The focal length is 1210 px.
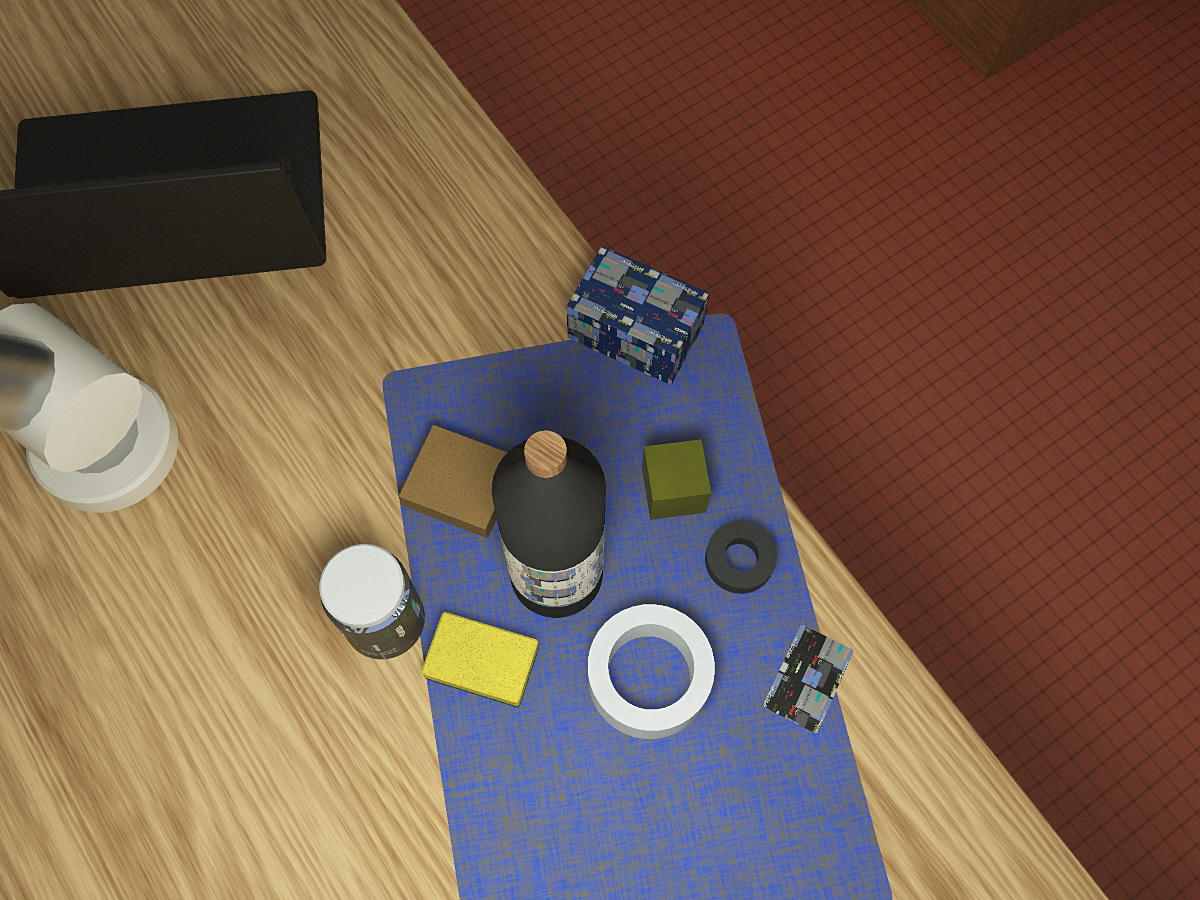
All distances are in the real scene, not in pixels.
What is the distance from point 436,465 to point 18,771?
458 millimetres

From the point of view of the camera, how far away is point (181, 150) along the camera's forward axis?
1306 mm

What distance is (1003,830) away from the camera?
106.2cm

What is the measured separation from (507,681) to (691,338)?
38.3 cm

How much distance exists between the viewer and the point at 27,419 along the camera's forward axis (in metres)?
0.997

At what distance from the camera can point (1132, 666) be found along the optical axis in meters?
1.745

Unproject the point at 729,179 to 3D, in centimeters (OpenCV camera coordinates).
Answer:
(21.9, -45.8, 205.0)

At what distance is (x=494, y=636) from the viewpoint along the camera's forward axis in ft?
3.595

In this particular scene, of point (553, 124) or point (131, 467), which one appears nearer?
point (131, 467)

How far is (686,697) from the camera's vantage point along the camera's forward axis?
1.055 metres

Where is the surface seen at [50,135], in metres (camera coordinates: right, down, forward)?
(-0.596, -0.341, 1.312)

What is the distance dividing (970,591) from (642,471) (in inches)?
31.79

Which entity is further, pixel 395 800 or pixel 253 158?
pixel 253 158

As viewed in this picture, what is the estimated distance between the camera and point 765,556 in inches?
44.62

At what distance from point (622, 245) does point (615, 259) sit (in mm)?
820

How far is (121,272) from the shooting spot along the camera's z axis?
4.005 ft

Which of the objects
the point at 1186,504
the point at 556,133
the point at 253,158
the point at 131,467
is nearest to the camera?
the point at 131,467
